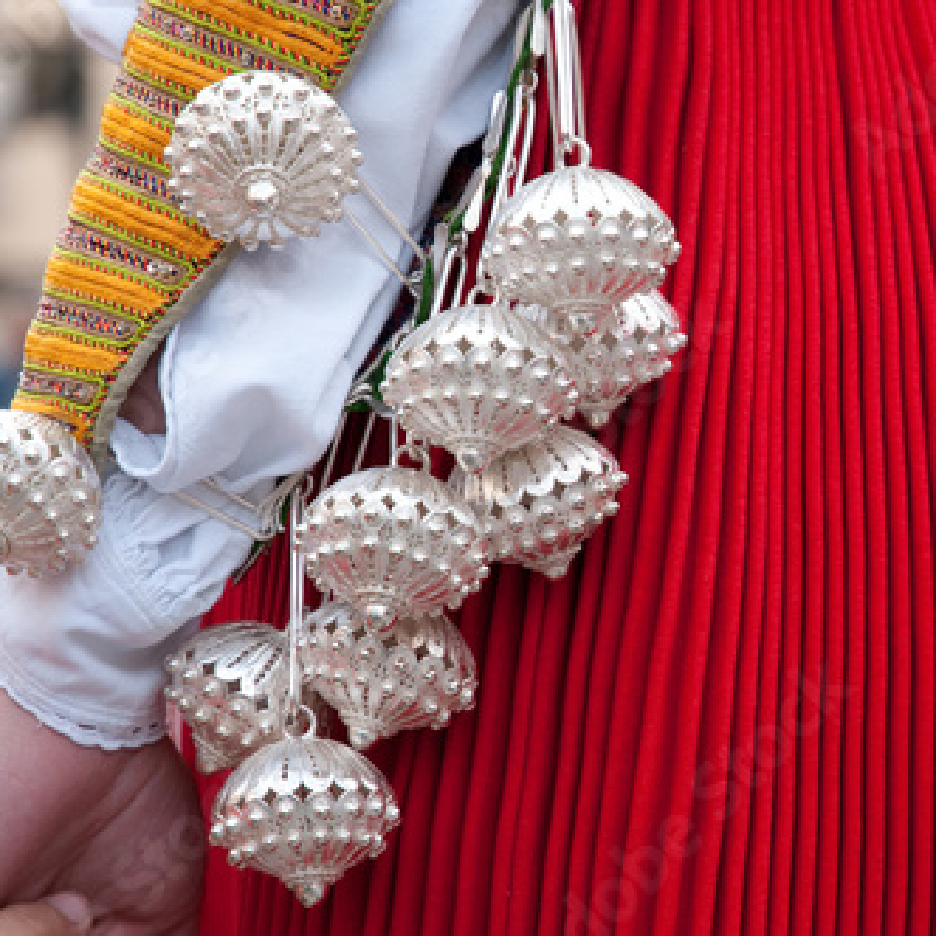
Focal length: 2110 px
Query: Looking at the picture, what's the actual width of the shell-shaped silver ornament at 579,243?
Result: ~4.7 centimetres
